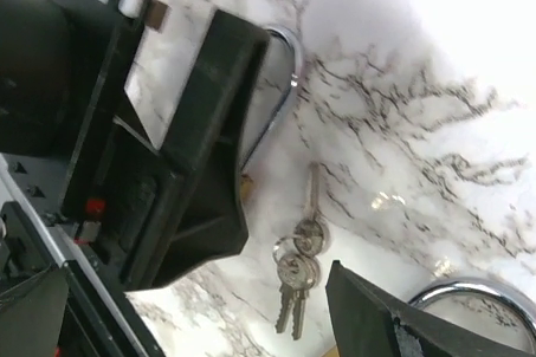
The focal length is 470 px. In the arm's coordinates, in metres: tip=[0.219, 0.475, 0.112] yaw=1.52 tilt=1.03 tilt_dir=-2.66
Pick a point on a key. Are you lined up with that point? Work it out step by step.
Key: at (298, 271)
Where the gripper would land, going straight down: (329, 253)
Offset right in the picture ≈ -0.016 m
Offset up in the picture ≈ -0.010 m
Picture right, in the arm's axes = (cos(yaw), sin(yaw)) = (cos(1.52), sin(1.52)) = (0.051, 0.999)
Picture up, in the arm's axes = (-sin(yaw), cos(yaw)) = (-0.999, 0.051)
Move = offset right × picture right + offset up × picture up = -0.016 × (0.051, 0.999) + (-0.010) × (-0.999, 0.051) = (0.009, -0.016) m
Target = tip + move = (0.219, 0.475) + (0.009, -0.016) = (0.228, 0.459) m
Length of the move = √(0.009² + (-0.016)²) = 0.018 m
Lined up (within 0.02 m)? 0.018 < 0.02, so yes
